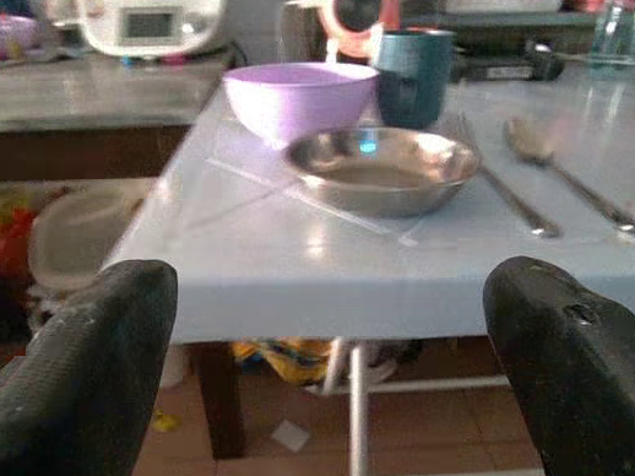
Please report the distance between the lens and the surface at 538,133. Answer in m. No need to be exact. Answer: 0.46 m
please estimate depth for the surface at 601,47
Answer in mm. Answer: 884 mm
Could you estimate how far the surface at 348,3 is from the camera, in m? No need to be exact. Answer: 0.87 m
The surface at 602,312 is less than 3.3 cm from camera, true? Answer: no
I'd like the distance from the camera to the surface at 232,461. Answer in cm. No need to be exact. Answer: 99 cm
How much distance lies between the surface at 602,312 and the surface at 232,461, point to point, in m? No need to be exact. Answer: 1.04 m
